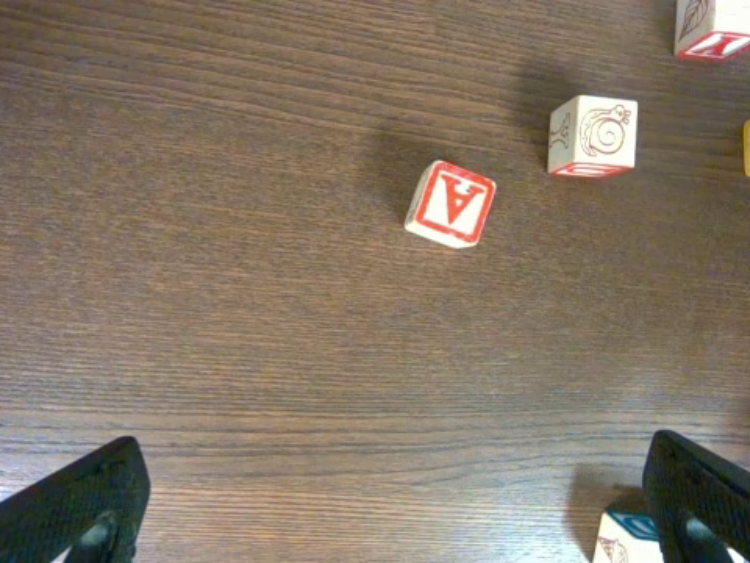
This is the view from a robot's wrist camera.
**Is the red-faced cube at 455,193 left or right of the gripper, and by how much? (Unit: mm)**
Right by 26 millimeters

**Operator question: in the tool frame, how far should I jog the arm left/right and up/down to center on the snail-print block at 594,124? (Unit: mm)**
Right by 90 millimeters, up by 35 millimeters

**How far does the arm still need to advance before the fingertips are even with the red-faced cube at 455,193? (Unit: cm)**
14.7 centimeters

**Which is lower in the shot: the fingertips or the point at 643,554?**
The point at 643,554

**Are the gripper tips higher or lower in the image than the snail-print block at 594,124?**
Lower

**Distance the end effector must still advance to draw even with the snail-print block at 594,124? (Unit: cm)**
16.9 centimeters

